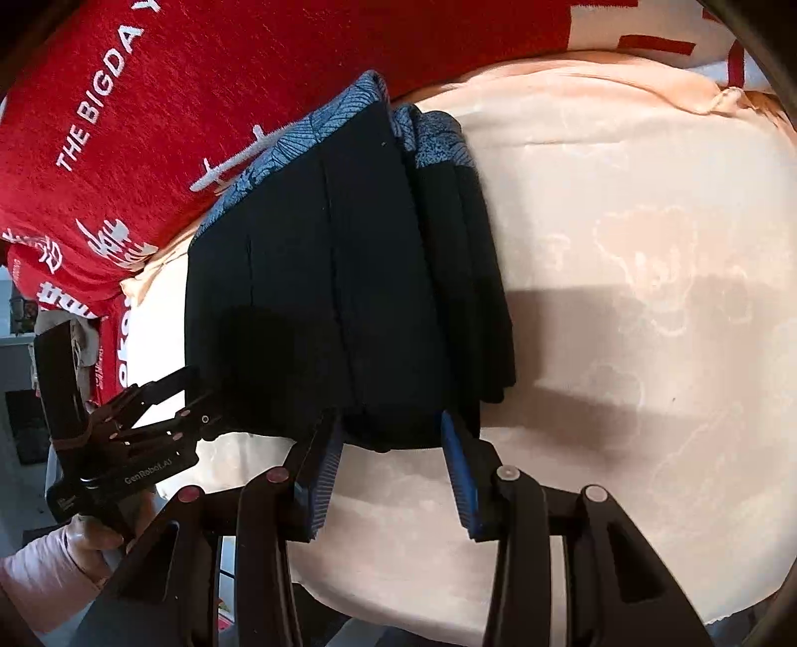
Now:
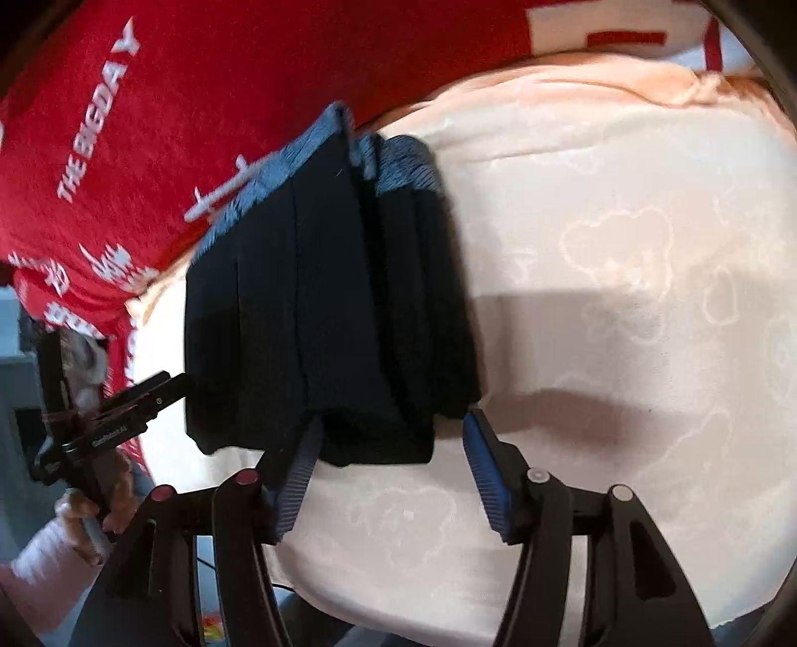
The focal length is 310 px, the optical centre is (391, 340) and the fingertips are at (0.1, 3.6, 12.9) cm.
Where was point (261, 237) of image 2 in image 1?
[279, 210]
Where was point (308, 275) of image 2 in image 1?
[343, 245]
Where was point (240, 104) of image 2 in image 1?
[264, 68]
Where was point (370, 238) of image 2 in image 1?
[414, 209]
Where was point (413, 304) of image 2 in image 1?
[459, 282]
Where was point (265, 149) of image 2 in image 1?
[288, 116]
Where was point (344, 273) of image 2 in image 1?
[388, 245]
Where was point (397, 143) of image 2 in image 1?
[433, 118]
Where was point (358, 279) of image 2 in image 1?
[404, 252]
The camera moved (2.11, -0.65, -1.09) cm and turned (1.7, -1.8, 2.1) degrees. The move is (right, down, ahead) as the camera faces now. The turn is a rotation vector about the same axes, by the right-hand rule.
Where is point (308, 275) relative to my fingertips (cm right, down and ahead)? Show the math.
Same point in image 1: (343, 245)
Lens distortion: small
Without the rotation = (343, 245) rotated by (-1.7, 1.8, -2.1) degrees = (350, 257)
Parallax in x = 350 - 308 = 42 px
Pixels from centre = 350 - 391 = -41 px
Depth = (focal length * move right - pixels from centre * move ahead) / parallax = (310 * 2.11 - (-41) * (-1.09)) / 42 = (654.1 - 44.69) / 42 = 609.41 / 42 = 14.5 cm
Right of the camera: about -4.1 cm
Down from the camera: about -3.2 cm
Offset = (right, down, depth) - fingertips = (-4.1, -3.2, 14.5) - (0.1, 3.6, 12.9) = (-4.2, -6.8, 1.6) cm
Is that point where the fingertips would close? no
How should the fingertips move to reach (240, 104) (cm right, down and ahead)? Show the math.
Same point in image 1: (264, 68)
Lens distortion: too large to triangulate
Depth: about 15.6 cm
Right of the camera: about -11.1 cm
Down from the camera: about -17.3 cm
Offset = (right, down, depth) - fingertips = (-11.1, -17.3, 15.6) - (0.1, 3.6, 12.9) = (-11.2, -20.9, 2.7) cm
Is that point where the fingertips would close? no
